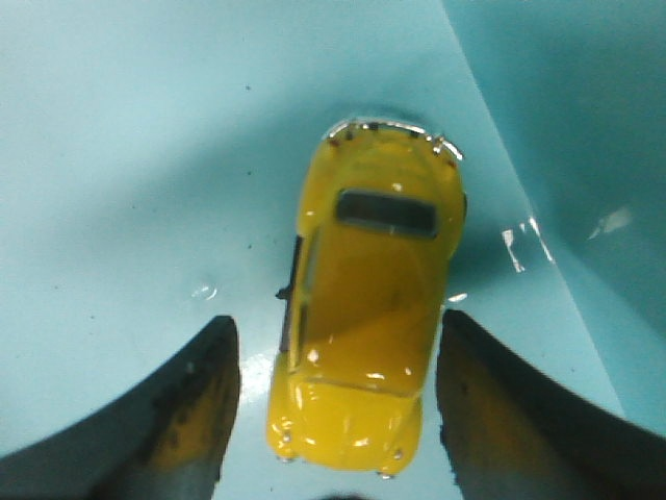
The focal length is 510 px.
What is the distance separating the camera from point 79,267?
0.547 ft

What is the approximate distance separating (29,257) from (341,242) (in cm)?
10.8

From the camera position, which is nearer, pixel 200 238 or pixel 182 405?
pixel 182 405

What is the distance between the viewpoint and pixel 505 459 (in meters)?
0.076

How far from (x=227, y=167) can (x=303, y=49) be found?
4.3 centimetres

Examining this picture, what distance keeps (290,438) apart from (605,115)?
0.359ft

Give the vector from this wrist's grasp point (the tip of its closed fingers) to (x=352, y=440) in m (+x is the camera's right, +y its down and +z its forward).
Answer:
(0.005, 0.021, 0.015)

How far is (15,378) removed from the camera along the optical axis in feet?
0.575

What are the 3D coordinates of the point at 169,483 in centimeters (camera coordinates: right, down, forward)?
(-2.3, 3.5, 7.1)

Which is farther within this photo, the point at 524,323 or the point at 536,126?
the point at 524,323

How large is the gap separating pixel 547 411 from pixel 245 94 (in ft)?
0.404

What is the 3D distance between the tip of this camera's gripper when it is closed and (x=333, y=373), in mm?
12

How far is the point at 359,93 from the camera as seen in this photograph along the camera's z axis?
157mm

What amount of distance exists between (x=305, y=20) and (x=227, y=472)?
14.8cm

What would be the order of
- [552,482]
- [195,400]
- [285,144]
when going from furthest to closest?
[285,144] > [195,400] > [552,482]

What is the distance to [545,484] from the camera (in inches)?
2.46

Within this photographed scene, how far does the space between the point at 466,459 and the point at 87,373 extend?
13.0 cm

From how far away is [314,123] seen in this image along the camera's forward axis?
0.520 ft

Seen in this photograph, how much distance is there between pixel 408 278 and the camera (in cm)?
12.7

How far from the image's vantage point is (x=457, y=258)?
0.531 feet

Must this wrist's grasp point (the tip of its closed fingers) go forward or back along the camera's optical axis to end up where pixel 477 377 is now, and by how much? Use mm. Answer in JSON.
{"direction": "back", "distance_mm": 28}

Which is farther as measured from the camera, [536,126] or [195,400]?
[536,126]

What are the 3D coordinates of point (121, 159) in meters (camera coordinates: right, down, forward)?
(-0.067, -0.022, 0.162)

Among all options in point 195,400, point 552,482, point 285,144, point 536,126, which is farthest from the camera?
point 285,144

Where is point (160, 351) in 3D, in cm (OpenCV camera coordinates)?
(-5.7, 4.0, 16.9)

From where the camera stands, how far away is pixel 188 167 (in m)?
0.161

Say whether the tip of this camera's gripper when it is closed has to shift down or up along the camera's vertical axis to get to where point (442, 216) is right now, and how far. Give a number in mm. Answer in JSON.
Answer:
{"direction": "up", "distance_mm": 36}
